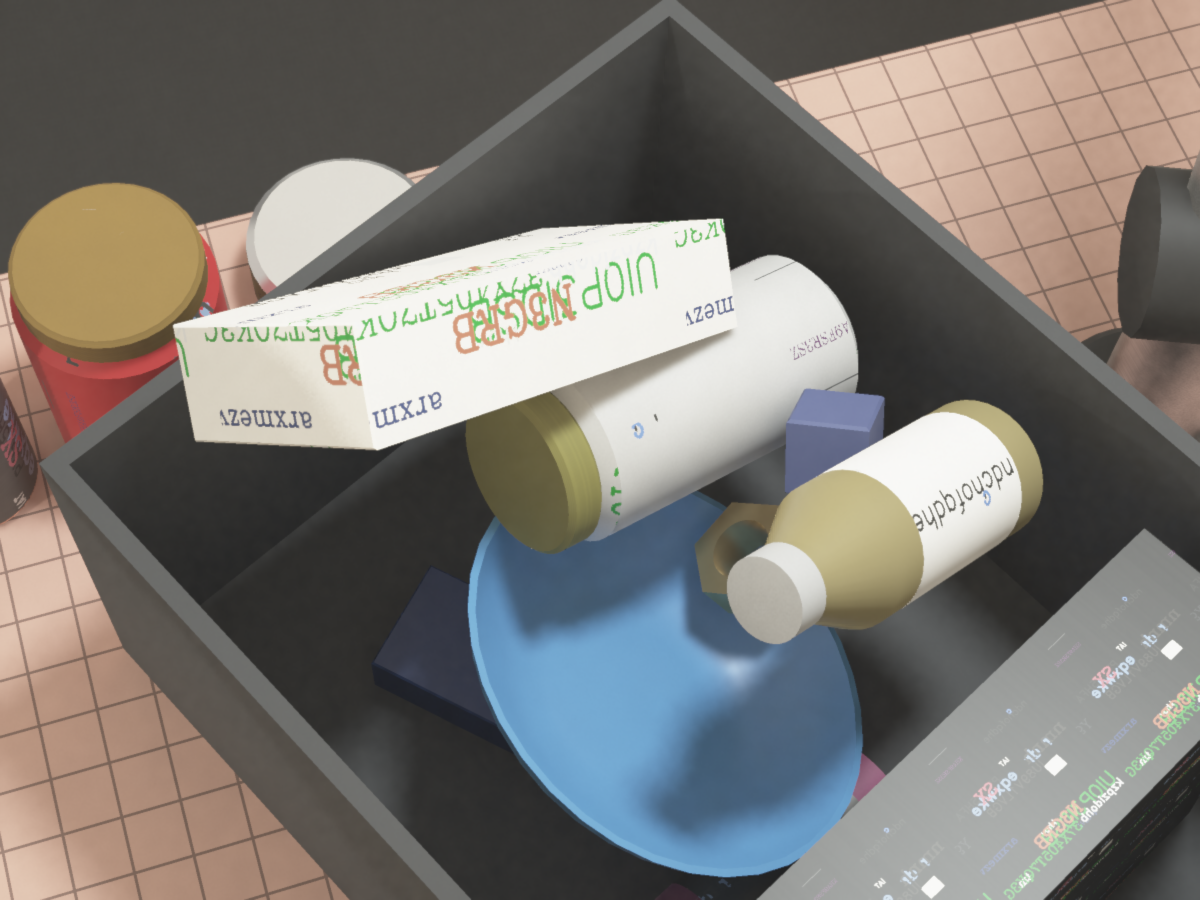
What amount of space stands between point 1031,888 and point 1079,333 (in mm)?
351

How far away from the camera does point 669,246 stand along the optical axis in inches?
29.20

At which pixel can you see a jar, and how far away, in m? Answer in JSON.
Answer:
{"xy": [107, 295], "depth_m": 0.814}

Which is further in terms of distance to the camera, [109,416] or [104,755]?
[104,755]

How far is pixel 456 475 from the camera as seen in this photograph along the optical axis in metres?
0.913

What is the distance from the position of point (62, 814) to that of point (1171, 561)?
437 mm

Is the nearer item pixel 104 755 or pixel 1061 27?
pixel 104 755

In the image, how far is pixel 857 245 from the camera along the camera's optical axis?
821mm

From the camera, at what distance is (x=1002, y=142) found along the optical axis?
1.005 m

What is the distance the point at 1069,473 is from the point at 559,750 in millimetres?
220

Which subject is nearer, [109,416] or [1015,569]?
[109,416]

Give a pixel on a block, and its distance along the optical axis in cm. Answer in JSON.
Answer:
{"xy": [829, 432], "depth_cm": 75.9}

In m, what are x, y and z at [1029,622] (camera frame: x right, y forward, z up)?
(0.179, 0.890, -0.072)

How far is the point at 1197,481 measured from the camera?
0.744 m

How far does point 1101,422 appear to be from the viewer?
768 millimetres

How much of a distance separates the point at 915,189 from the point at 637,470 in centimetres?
30.7

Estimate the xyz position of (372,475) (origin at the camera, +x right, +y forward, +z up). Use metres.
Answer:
(-0.097, 0.912, -0.011)

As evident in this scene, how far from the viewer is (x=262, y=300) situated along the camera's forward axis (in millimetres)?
757

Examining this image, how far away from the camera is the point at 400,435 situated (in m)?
0.652
